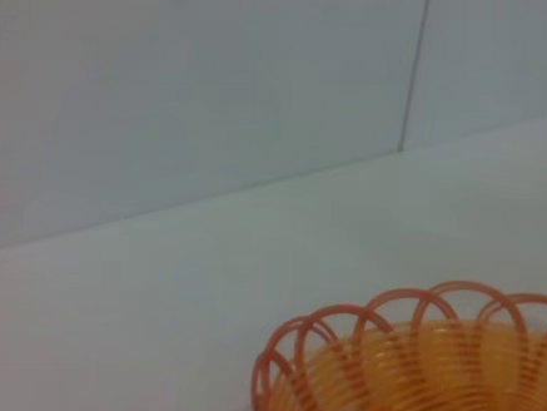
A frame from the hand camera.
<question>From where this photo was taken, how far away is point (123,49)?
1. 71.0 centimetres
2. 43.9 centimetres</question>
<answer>2</answer>
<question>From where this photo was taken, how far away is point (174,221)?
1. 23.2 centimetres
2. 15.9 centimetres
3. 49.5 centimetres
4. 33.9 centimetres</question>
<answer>3</answer>
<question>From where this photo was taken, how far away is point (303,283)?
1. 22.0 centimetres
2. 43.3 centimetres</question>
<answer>2</answer>
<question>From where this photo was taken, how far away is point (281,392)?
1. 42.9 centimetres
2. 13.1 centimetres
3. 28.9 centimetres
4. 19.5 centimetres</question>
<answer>3</answer>
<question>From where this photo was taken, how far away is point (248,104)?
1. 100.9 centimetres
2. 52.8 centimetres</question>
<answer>2</answer>
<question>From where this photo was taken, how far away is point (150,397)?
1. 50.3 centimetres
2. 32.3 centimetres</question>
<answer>2</answer>
